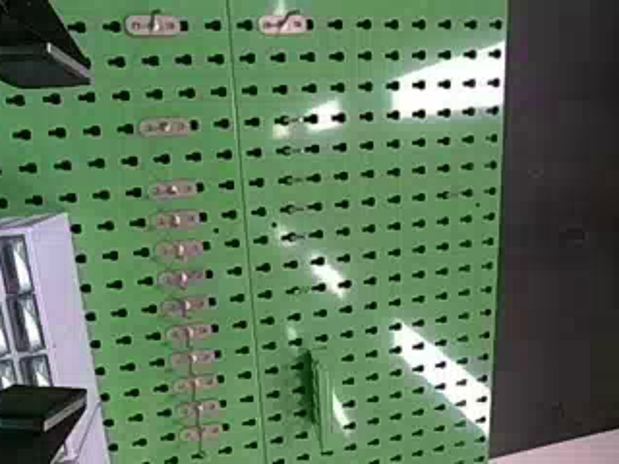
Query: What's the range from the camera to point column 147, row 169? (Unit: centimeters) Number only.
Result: 64.8
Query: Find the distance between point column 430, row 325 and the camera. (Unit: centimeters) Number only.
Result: 83.5
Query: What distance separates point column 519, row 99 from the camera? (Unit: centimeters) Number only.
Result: 86.3
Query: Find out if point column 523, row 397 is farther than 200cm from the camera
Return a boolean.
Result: false
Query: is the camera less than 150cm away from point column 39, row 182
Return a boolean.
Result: true
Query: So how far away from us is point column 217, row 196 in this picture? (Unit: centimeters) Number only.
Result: 68.4
